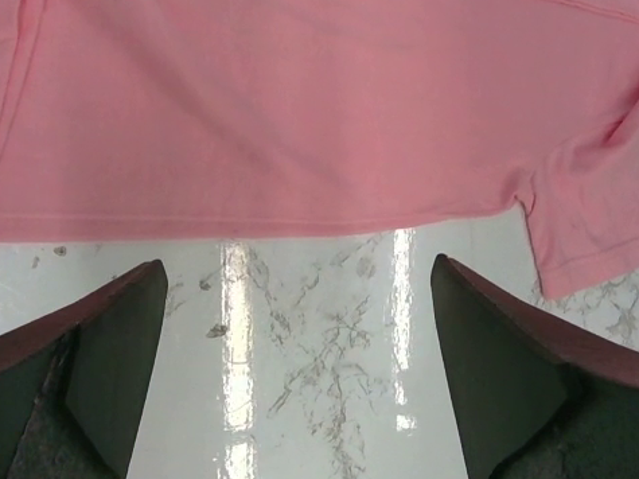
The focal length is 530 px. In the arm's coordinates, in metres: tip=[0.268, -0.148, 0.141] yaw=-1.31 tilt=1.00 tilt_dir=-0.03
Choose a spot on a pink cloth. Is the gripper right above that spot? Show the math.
Pink cloth: at (143, 61)
Going straight down, the gripper lands at: (196, 259)
Error right in the image ≈ -0.028 m
Error up in the image ≈ 0.097 m
Image right, in the arm's axes = (cos(yaw), sin(yaw)) = (cos(-1.31), sin(-1.31)) = (0.258, -0.966)
Image up, in the arm's axes = (-sin(yaw), cos(yaw)) = (0.966, 0.258)
Move = error right * image right + error up * image up = -0.028 * (0.258, -0.966) + 0.097 * (0.966, 0.258) = (0.086, 0.052) m
Target = tip + move = (0.268, -0.148) + (0.086, 0.052) = (0.354, -0.096) m
Length of the move = sqrt(0.086^2 + 0.052^2) = 0.100 m
Lined up (within 0.02 m)? 0.100 >= 0.02, so no
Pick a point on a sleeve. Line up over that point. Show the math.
Sleeve: at (604, 205)
Going straight down, the gripper lands at: (196, 259)
Error right in the image ≈ 0.302 m
Error up in the image ≈ 0.033 m
Image right, in the arm's axes = (cos(yaw), sin(yaw)) = (cos(-1.31), sin(-1.31)) = (0.258, -0.966)
Image up, in the arm's axes = (-sin(yaw), cos(yaw)) = (0.966, 0.258)
Move = error right * image right + error up * image up = 0.302 * (0.258, -0.966) + 0.033 * (0.966, 0.258) = (0.110, -0.283) m
Target = tip + move = (0.268, -0.148) + (0.110, -0.283) = (0.378, -0.431) m
Length of the move = sqrt(0.110^2 + (-0.283)^2) = 0.304 m
Lined up before moving (within 0.02 m)? 0.304 >= 0.02, so no
